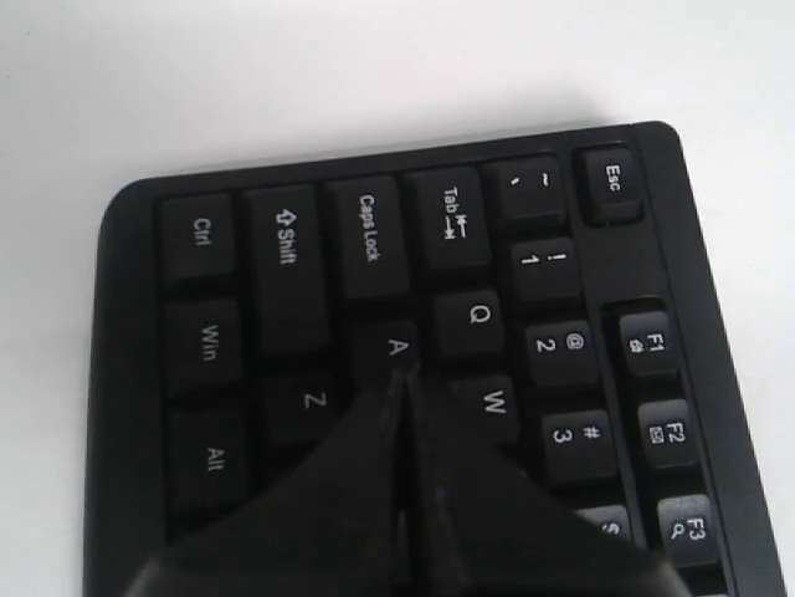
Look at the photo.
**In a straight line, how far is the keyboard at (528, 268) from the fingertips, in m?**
approximately 0.048 meters

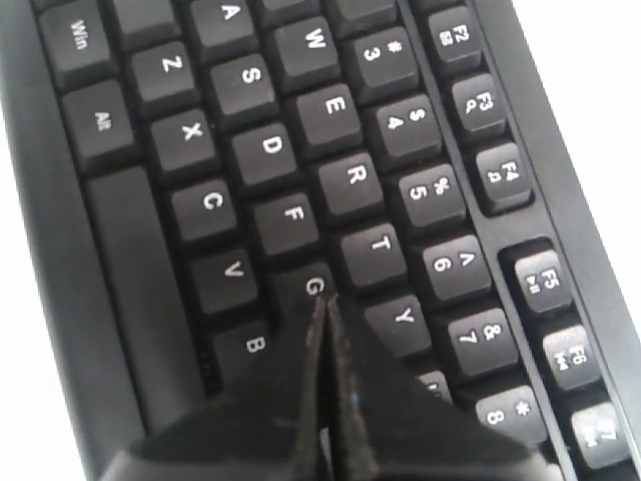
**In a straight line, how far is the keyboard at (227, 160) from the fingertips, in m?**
approximately 0.057 meters

